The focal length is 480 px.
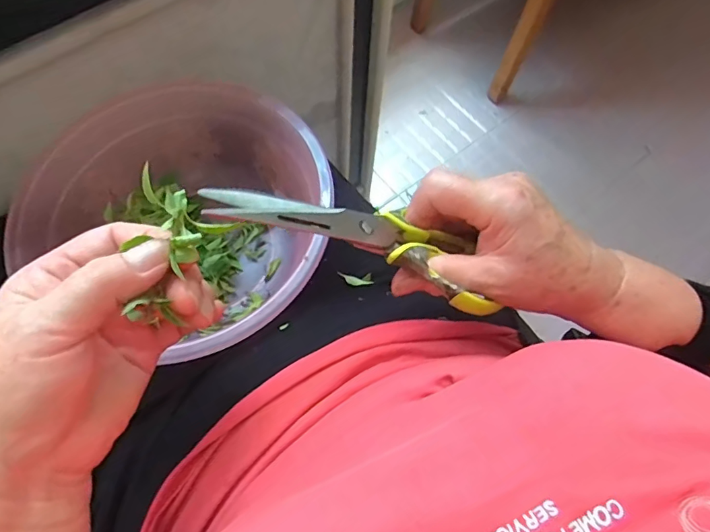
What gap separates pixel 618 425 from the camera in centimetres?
20.5

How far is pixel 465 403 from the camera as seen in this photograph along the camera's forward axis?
233 millimetres

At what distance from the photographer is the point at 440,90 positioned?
1.296 metres

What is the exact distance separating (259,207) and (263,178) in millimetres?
275

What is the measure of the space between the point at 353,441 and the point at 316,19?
0.518 metres

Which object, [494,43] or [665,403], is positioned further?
[494,43]

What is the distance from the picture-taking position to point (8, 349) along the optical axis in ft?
0.597

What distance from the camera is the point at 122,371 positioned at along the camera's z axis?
0.802 feet

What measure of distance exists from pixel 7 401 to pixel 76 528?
74 mm

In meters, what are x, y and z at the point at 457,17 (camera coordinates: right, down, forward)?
(0.281, -0.680, 1.307)

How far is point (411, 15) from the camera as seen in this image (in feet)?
4.616

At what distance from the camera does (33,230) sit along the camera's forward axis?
0.401m

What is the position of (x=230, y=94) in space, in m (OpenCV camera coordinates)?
(-0.118, -0.162, 0.453)

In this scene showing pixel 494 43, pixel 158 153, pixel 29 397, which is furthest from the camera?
pixel 494 43

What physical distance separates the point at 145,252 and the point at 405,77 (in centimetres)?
116.7

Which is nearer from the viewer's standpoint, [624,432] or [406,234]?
[624,432]

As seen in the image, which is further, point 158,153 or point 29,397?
point 158,153

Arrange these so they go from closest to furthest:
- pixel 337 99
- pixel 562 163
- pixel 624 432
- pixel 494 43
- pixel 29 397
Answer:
pixel 29 397
pixel 624 432
pixel 337 99
pixel 494 43
pixel 562 163

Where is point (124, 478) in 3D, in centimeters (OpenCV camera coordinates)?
(-17.1, 15.8, 35.5)

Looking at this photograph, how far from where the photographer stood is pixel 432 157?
1.238 meters

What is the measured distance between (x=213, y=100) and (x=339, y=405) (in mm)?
331

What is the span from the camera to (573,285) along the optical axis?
0.900ft

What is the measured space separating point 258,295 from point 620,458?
329 millimetres
